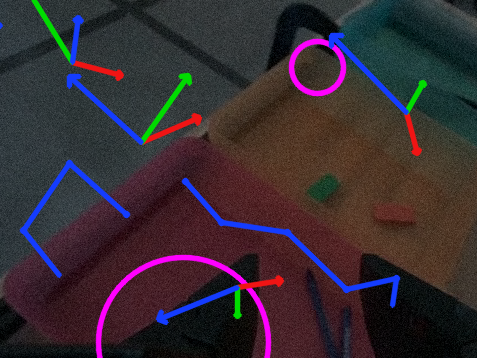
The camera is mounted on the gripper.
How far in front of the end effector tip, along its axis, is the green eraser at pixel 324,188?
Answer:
Roughly 0.282 m.
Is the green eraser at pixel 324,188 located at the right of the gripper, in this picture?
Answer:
Yep.
